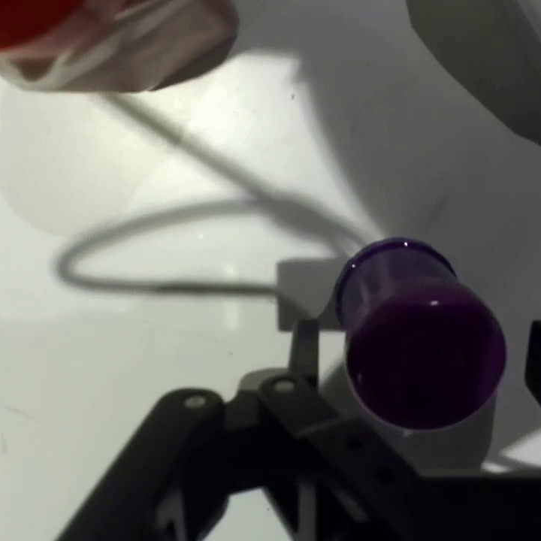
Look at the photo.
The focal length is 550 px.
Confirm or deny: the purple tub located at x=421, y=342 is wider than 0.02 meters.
yes
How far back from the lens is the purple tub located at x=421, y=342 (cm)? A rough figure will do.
15 centimeters
